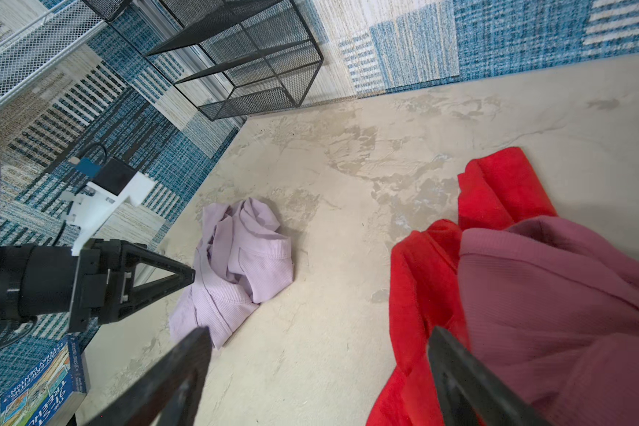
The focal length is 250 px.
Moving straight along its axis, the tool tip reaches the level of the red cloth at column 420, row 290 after 67 mm.
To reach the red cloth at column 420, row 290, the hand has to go right.
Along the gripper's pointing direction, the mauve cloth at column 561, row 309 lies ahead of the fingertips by 25 mm.
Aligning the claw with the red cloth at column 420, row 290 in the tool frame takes 73 mm to the right and 42 mm down.
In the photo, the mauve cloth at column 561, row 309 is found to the right of the gripper.
